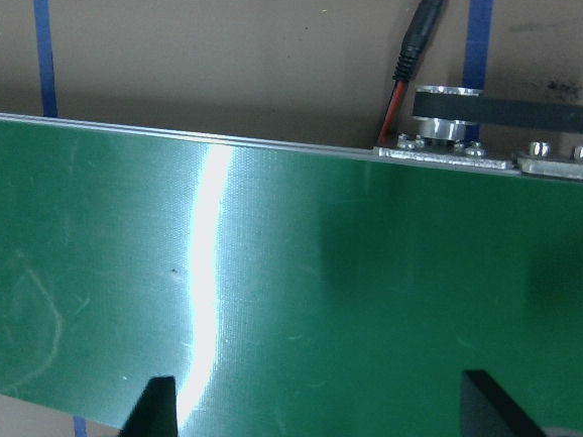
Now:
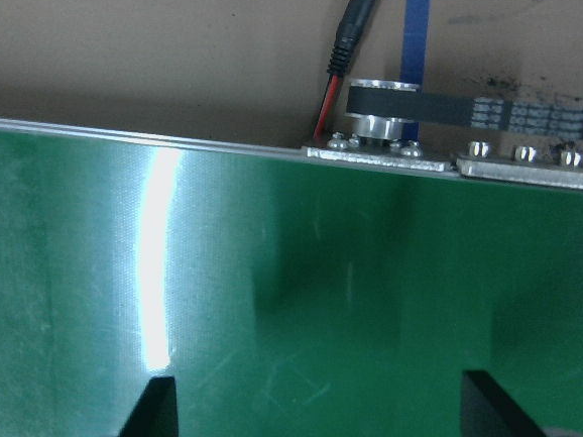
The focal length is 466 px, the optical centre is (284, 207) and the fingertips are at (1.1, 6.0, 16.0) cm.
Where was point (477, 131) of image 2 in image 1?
[537, 132]
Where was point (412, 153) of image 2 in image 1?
[475, 153]
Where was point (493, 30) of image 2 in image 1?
[554, 37]
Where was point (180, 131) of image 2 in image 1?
[252, 133]
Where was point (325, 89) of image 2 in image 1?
[390, 94]
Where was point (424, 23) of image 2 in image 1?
[486, 32]
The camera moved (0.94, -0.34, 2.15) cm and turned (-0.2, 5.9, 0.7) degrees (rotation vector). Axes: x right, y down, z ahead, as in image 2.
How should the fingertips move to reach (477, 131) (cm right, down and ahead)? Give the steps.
In image 1: (537, 132)
Lens distortion: small
Without the rotation = (537, 132) rotated by (0.2, -5.9, -0.7) degrees = (477, 131)
Disparity in x = 477 − 477 = 0 px, too small to triangulate
Depth ≈ 20.7 cm
Right of the camera = (x − centre x) × depth ÷ focal length = (477 − 284) × 20.7 ÷ 466 = 8.6 cm
Down from the camera = (y − centre y) × depth ÷ focal length = (131 − 207) × 20.7 ÷ 466 = -3.4 cm
Offset = (right, down, depth) − fingertips = (8.6, -3.4, 20.7) − (1.1, 6.0, 16.0) = (7.5, -9.4, 4.7) cm
Would closing now pinch that exact spot? no
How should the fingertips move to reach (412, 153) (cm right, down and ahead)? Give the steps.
In image 1: (475, 153)
Lens distortion: small
Without the rotation = (475, 153) rotated by (0.2, -5.9, -0.7) degrees = (420, 151)
Disparity in x = 420 − 412 = 8 px, too small to triangulate
Depth ≈ 15.5 cm
Right of the camera = (x − centre x) × depth ÷ focal length = (412 − 284) × 15.5 ÷ 466 = 4.3 cm
Down from the camera = (y − centre y) × depth ÷ focal length = (153 − 207) × 15.5 ÷ 466 = -1.8 cm
Offset = (right, down, depth) − fingertips = (4.3, -1.8, 15.5) − (1.1, 6.0, 16.0) = (3.2, -7.8, -0.5) cm
Would closing now pinch that exact spot? no
